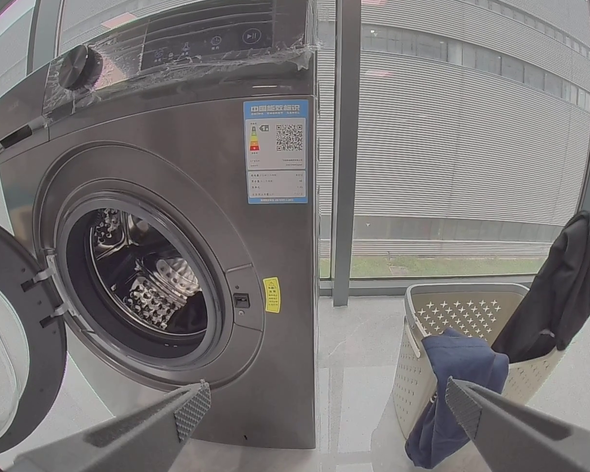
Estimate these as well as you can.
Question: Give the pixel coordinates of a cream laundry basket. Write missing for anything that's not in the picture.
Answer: [459, 308]

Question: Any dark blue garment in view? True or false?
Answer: True.

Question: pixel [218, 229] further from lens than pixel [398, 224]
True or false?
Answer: False.

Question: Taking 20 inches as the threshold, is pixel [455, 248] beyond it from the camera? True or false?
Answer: True.

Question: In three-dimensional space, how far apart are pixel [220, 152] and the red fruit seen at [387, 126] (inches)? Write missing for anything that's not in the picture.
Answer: missing

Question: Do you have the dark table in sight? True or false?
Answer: False.

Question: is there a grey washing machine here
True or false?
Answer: True.

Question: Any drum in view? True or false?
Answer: True.

